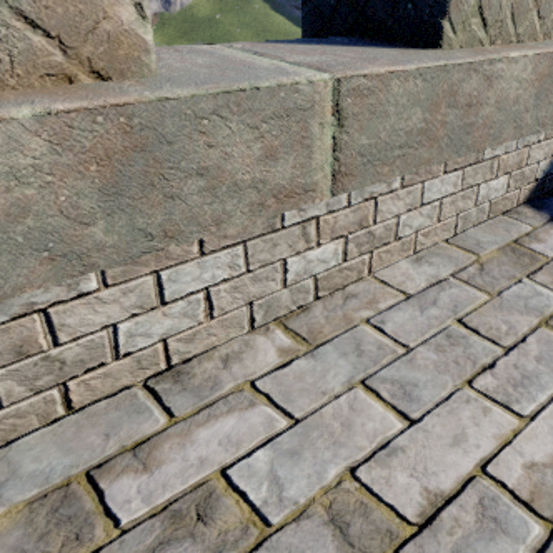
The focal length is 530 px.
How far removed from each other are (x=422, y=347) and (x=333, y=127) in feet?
3.33

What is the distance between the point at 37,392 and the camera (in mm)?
1941

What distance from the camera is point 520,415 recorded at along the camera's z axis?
192 cm

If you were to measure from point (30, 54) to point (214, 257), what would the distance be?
2.88 feet

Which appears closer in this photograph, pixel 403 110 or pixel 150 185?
pixel 150 185

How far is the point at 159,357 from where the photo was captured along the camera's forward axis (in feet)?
7.16

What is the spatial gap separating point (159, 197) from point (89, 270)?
32cm

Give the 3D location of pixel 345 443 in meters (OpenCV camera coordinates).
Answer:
(0.25, 0.57, 1.84)

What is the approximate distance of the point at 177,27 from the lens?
78.1 metres

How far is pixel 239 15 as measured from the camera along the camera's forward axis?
78935 millimetres

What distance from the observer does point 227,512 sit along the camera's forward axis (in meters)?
1.68

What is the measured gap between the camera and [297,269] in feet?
8.03

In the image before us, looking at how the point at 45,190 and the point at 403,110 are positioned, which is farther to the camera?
the point at 403,110

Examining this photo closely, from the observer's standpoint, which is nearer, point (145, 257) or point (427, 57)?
point (145, 257)

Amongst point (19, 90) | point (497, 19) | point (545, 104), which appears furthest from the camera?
point (545, 104)

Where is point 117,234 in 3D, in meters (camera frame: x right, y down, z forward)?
(-0.50, -0.14, 1.85)

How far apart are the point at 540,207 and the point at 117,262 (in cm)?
294

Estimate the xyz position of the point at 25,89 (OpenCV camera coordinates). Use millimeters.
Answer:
(-753, -584, 1778)

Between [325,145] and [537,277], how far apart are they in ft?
4.72

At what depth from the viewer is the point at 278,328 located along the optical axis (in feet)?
8.00

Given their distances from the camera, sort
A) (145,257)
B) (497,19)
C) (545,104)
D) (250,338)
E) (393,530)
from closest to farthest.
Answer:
(393,530), (145,257), (250,338), (497,19), (545,104)

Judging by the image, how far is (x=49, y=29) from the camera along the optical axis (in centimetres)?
175

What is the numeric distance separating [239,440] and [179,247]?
72cm
